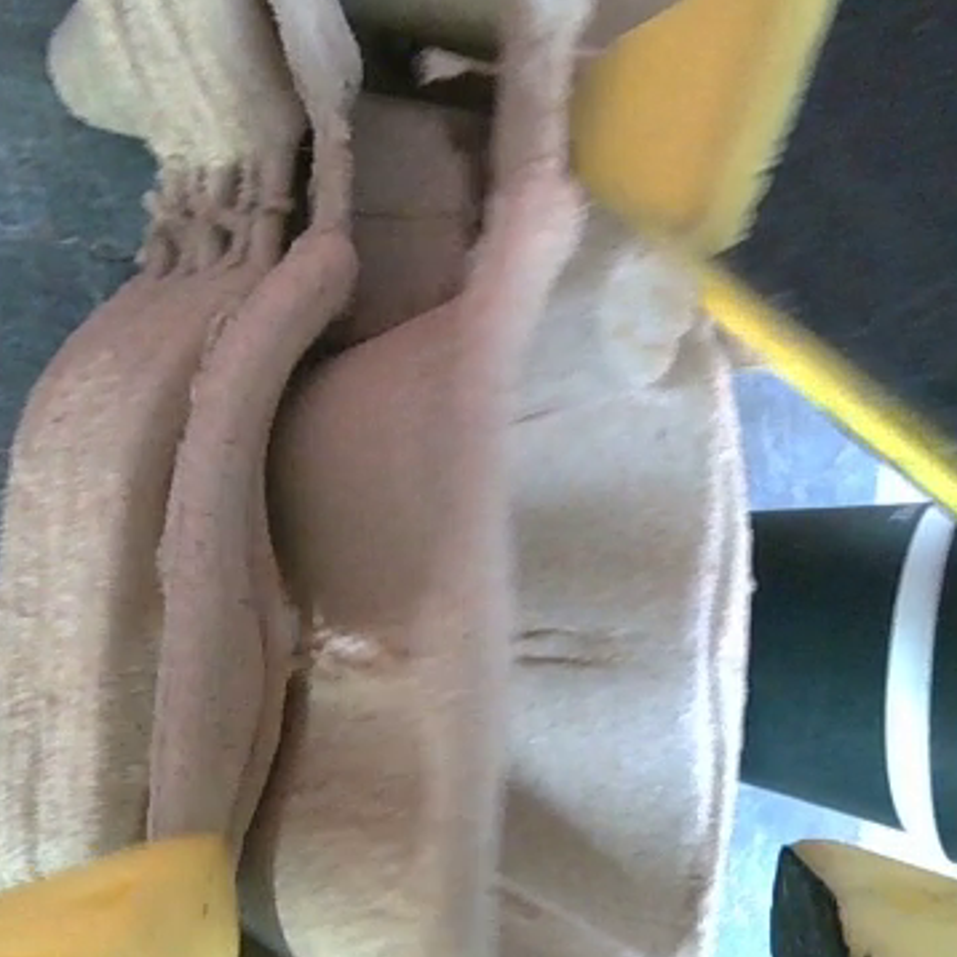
> Is the carrier at pixel (453,616) to the left or right of the black-lidded cup at pixel (907,696) in the image?
left
> How does the carrier at pixel (453,616) compare with the black-lidded cup at pixel (907,696) in distance from the camera? Answer closer or farther.
closer
